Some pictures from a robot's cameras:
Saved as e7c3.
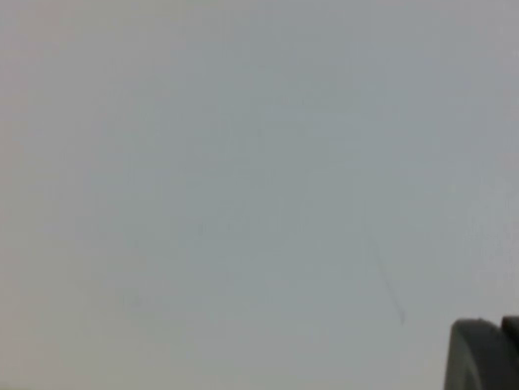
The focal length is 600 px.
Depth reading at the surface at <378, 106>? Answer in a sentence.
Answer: The surface at <378, 106> sits about 21.8 inches away.
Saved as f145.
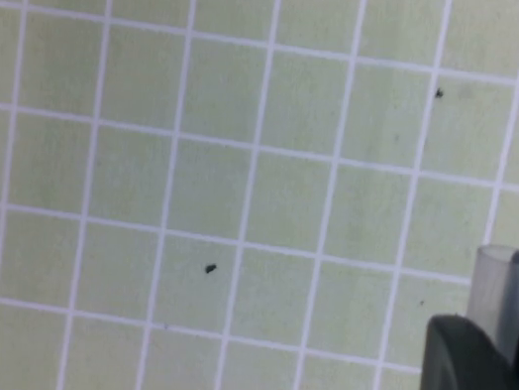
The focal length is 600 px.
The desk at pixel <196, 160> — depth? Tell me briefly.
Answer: About 11.7 inches.
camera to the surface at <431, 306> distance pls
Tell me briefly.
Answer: About 11.7 inches.
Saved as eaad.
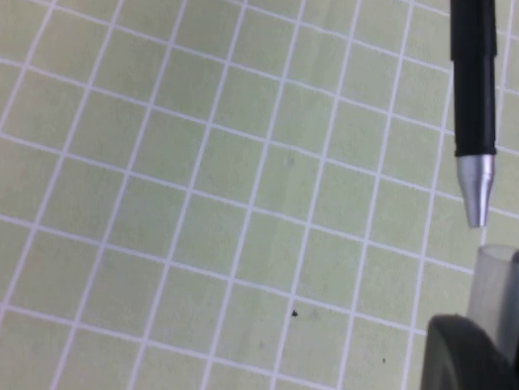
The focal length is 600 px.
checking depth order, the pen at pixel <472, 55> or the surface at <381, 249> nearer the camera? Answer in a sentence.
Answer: The closer one is the pen at pixel <472, 55>.
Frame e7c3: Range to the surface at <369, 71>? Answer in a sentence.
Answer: It's roughly 21.2 inches from the lens.
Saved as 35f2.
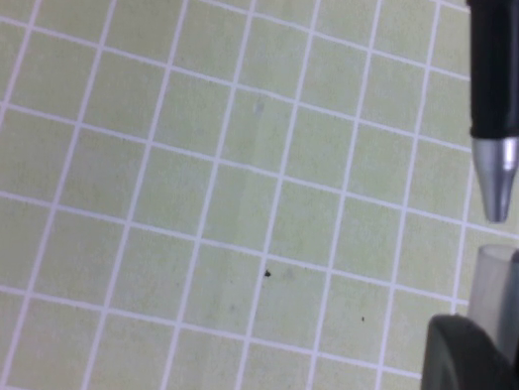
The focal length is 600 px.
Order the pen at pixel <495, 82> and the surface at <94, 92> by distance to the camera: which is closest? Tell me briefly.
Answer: The pen at pixel <495, 82>.
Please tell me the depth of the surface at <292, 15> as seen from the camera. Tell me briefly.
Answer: Roughly 15.1 inches from the viewpoint.
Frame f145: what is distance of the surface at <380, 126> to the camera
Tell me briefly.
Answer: 11.5 inches, roughly.
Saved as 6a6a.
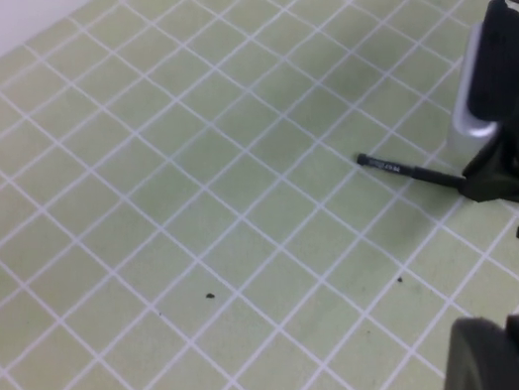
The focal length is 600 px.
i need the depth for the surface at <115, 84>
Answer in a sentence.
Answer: The depth is 20.6 inches.
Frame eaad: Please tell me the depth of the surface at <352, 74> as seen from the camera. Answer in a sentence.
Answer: I'd estimate 17.1 inches.
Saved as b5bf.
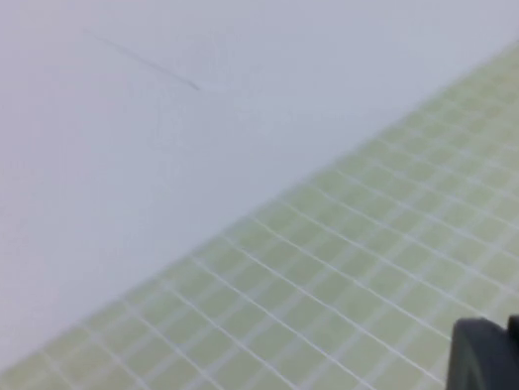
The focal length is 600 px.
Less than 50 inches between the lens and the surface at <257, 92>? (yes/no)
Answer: Yes
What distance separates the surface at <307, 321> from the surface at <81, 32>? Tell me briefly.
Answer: approx 13.7 inches
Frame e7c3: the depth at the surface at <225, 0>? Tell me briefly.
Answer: Around 18.9 inches.
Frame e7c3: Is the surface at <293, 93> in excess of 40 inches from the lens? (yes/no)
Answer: No
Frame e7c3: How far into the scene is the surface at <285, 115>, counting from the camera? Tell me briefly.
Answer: About 21.1 inches.
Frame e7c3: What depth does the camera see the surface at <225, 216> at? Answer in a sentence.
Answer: The depth is 22.2 inches.
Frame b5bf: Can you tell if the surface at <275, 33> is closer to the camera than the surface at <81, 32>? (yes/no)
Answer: No
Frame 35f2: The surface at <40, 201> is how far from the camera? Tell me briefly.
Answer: 12.9 inches or so.
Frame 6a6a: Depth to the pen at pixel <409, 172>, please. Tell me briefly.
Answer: 19.1 inches, roughly.
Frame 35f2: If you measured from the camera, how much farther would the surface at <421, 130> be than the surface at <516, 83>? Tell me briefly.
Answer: Around 11.4 inches deeper.
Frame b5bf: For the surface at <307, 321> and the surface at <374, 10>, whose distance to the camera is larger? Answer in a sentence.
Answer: That would be the surface at <374, 10>.
